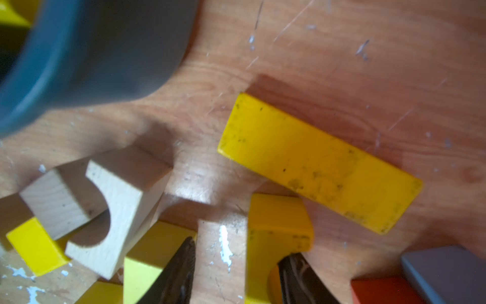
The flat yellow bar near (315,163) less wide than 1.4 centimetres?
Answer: No
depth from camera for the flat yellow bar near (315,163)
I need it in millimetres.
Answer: 78 millimetres
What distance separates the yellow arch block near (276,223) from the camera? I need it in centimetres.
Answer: 7.6 centimetres
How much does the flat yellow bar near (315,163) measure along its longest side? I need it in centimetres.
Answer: 8.9 centimetres
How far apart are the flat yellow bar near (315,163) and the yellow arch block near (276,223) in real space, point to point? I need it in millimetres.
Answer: 31 millimetres
